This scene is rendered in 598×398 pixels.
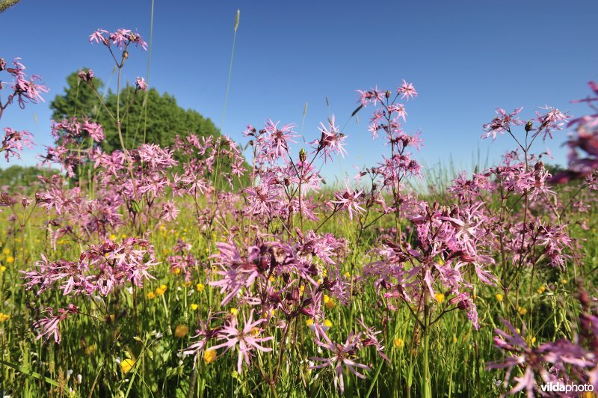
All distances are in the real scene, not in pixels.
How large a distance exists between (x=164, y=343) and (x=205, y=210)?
2295 mm

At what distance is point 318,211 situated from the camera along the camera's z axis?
473 centimetres

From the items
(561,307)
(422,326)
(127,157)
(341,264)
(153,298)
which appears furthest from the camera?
(341,264)

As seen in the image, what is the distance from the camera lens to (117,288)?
6.73 ft

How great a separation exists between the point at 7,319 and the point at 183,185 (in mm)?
1952

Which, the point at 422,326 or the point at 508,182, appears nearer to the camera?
the point at 422,326

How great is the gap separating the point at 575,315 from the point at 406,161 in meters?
1.78

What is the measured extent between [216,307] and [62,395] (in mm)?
1072

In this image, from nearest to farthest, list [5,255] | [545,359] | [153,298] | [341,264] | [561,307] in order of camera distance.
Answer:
[545,359] < [561,307] < [153,298] < [341,264] < [5,255]

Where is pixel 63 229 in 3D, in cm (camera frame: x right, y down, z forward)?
(-245, 31, 313)

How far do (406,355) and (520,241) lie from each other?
5.66ft

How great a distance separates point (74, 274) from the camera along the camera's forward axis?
6.51 feet

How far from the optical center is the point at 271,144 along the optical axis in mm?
2021

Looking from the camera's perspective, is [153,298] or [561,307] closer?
[561,307]

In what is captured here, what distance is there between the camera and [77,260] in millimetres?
2172

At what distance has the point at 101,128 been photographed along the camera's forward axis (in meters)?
3.63

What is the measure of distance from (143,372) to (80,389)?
61 centimetres

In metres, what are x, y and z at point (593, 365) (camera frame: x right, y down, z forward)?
(0.90, 0.51, 0.92)

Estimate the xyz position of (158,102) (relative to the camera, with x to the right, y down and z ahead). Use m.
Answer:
(-18.02, -12.38, 38.50)

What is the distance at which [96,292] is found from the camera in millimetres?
2312

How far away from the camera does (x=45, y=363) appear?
6.88ft

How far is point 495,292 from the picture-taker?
11.6 feet

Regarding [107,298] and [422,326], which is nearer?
[422,326]
